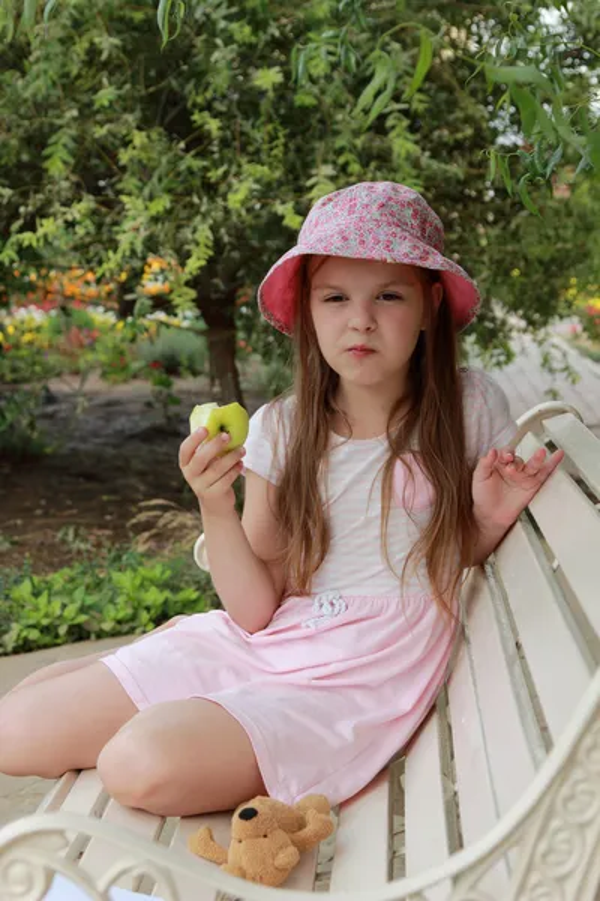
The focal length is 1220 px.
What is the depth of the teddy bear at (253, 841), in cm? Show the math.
Opposite edges: (190, 837), (328, 837)
Physical span ≈ 20.3 cm
Apparent span = 328 − 190 = 138 px
Depth = focal length × physical span ÷ apparent span = 1220 × 20.3 ÷ 138 = 179.5 cm
